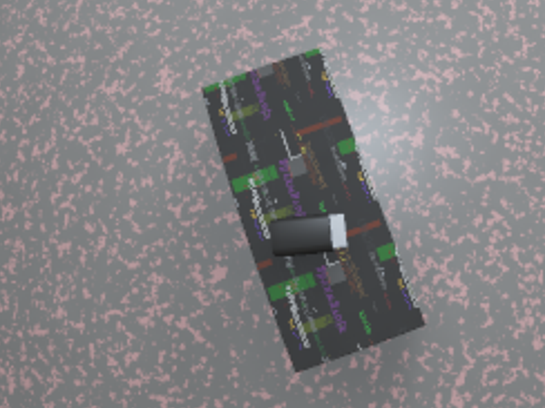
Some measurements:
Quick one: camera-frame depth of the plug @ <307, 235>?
358 millimeters
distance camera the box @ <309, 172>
385 millimeters
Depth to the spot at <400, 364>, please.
407 millimeters
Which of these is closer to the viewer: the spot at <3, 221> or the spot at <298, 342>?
the spot at <298, 342>
